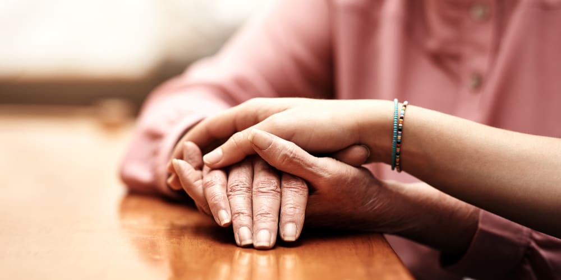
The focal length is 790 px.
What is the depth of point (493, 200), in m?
0.613
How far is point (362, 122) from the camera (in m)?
0.617
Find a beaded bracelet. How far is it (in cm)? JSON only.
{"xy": [400, 136], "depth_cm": 61.9}
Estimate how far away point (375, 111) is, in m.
0.621
